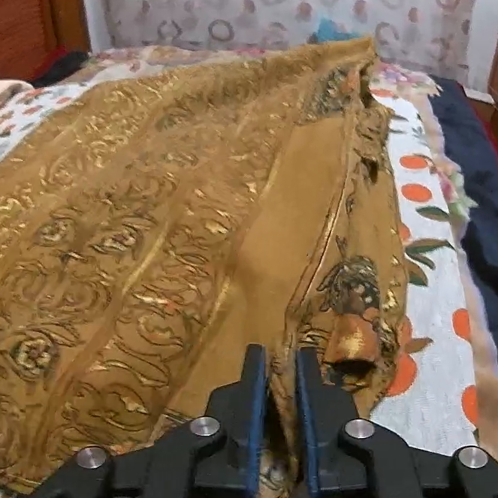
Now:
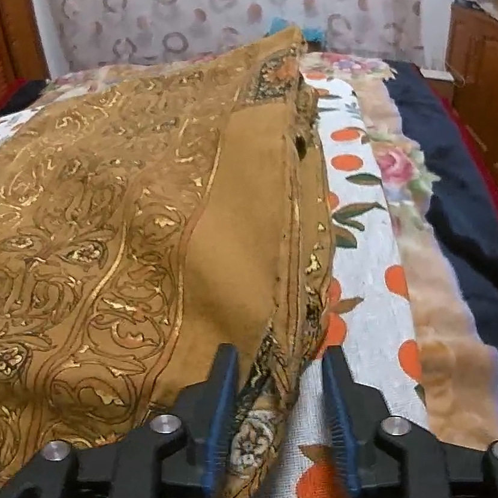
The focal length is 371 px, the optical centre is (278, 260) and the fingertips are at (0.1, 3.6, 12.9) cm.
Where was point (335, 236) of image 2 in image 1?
[409, 272]
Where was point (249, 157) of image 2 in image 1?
[309, 169]
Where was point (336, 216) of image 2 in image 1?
[408, 250]
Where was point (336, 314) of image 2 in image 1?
[407, 354]
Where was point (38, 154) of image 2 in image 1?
[90, 134]
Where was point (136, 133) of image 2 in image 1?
[192, 123]
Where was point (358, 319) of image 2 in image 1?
[426, 360]
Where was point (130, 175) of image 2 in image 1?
[183, 173]
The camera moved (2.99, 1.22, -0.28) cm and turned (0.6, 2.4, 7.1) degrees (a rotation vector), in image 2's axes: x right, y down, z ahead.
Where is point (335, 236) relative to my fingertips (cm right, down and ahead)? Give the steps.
Match in image 1: (409, 272)
Lens distortion: too large to triangulate
Depth: about 18.9 cm
Right of the camera = (x - centre x) * depth / focal length = (335 - 278) * 18.9 / 371 = 2.9 cm
Down from the camera = (y - centre y) * depth / focal length = (236 - 260) * 18.9 / 371 = -1.2 cm
Offset = (right, down, depth) - fingertips = (2.9, -1.2, 18.9) - (0.1, 3.6, 12.9) = (2.8, -4.8, 6.0) cm
If I closed now, would that point be between the fingertips? no
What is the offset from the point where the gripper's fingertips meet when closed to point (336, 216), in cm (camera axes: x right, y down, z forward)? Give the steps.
Match in image 1: (408, 250)
Lens distortion: too large to triangulate
Depth: about 20.0 cm
Right of the camera = (x - centre x) * depth / focal length = (336 - 278) * 20.0 / 371 = 3.1 cm
Down from the camera = (y - centre y) * depth / focal length = (216 - 260) * 20.0 / 371 = -2.4 cm
Offset = (right, down, depth) - fingertips = (3.1, -2.4, 20.0) - (0.1, 3.6, 12.9) = (3.0, -6.0, 7.1) cm
If I closed now, would that point be between the fingertips? no
